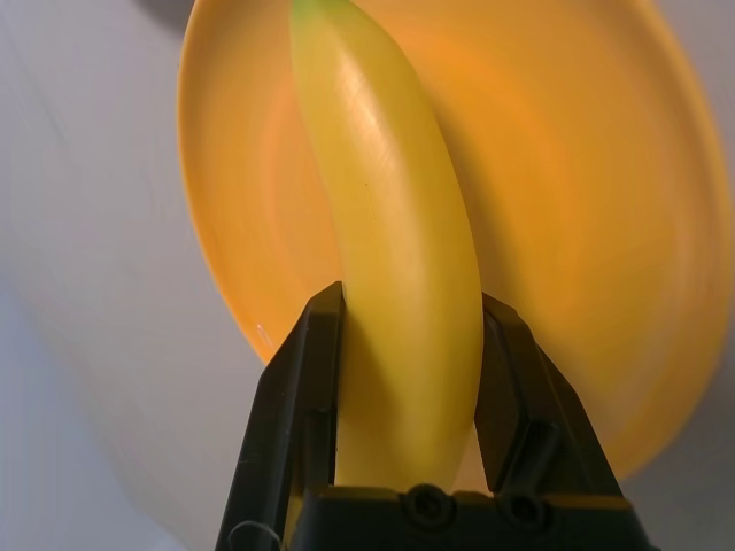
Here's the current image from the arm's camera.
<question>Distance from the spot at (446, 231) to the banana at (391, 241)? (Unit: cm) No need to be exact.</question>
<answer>1cm</answer>
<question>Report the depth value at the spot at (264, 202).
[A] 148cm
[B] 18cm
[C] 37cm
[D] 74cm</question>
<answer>B</answer>
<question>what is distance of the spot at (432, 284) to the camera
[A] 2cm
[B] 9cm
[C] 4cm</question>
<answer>B</answer>
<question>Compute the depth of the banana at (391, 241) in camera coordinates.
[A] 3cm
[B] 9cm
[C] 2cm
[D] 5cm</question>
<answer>B</answer>
